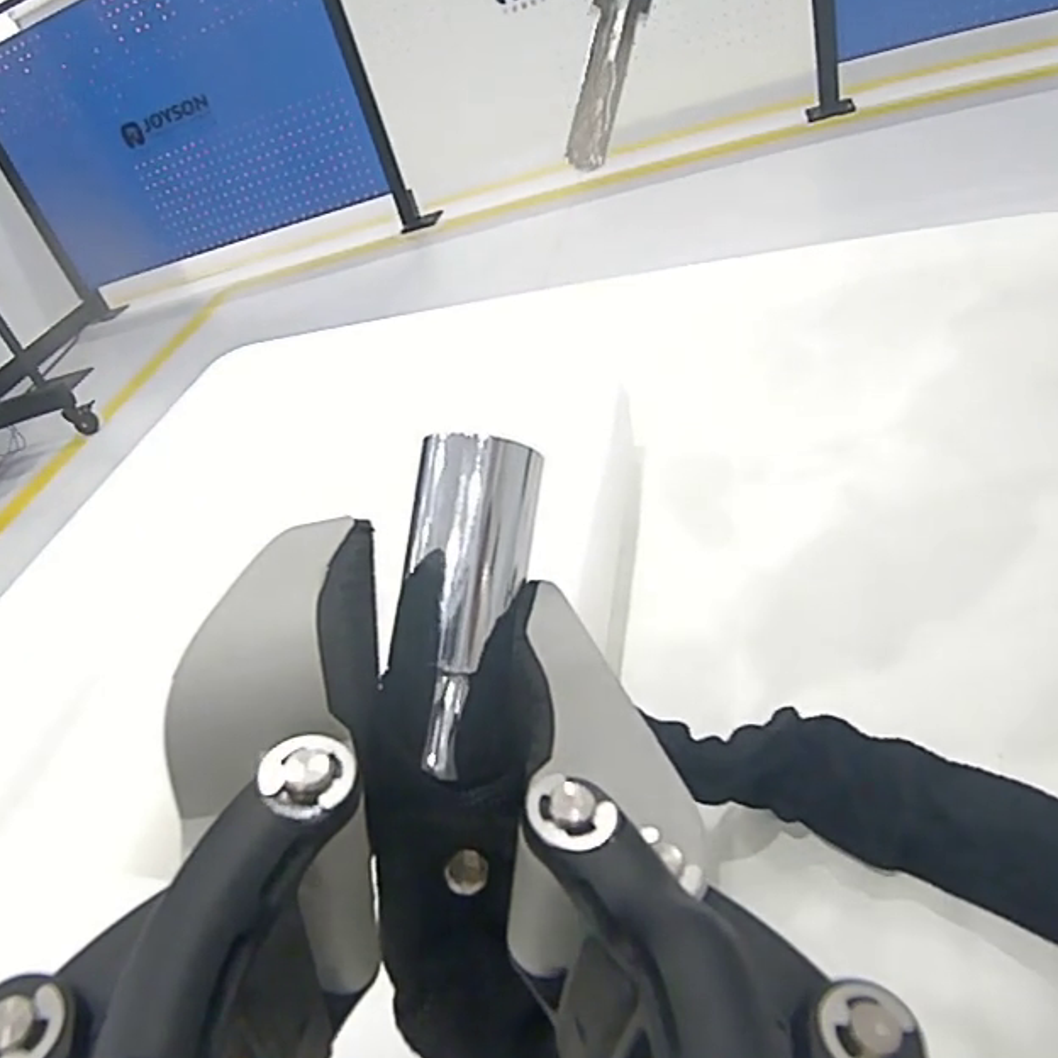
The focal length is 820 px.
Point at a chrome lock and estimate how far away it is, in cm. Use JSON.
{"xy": [477, 546], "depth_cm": 11.5}
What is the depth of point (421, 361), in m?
0.532
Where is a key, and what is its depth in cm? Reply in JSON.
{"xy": [606, 60], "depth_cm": 15.0}
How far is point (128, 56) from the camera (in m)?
2.890
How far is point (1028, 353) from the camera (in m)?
0.362
